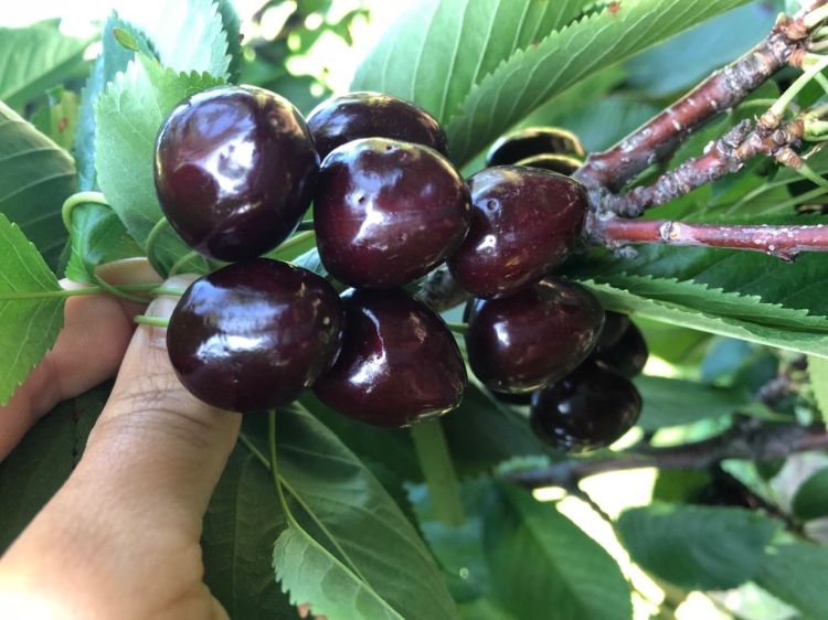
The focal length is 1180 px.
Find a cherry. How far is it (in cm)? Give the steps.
Location: (234, 170)
Edges: (225, 258), (243, 86)
Span in the image = √((243 - 225)² + (258 - 86)²) = 173 px
Real span ≈ 2.5 cm
Depth = focal length × real span / span in the image = 1180 × 2.5 / 173 = 17.1 cm
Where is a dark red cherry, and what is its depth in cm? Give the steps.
Location: (255, 333)
Edges: (171, 360), (341, 305)
Span in the image = √((341 - 171)² + (360 - 305)²) = 179 px
Real span ≈ 2.7 cm
Depth = focal length × real span / span in the image = 1180 × 2.7 / 179 = 17.8 cm
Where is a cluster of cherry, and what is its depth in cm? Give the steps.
Location: (377, 255)
Edges: (158, 185), (645, 357)
Span in the image = √((645 - 158)² + (357 - 185)²) = 516 px
Real span ≈ 7.9 cm
Depth = focal length × real span / span in the image = 1180 × 7.9 / 516 = 18.1 cm
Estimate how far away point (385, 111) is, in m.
0.194
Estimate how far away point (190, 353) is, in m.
0.178
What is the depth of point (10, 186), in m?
0.232
